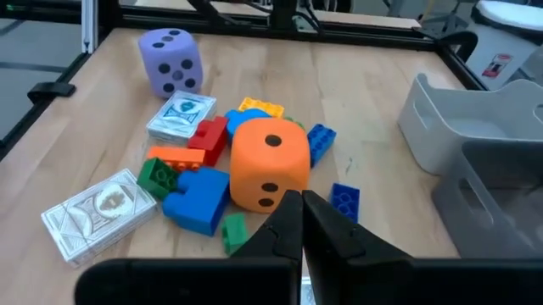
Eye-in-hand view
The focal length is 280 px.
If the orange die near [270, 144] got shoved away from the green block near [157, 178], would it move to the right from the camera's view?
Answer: yes
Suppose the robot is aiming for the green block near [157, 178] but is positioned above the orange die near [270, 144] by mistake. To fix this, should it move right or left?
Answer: left
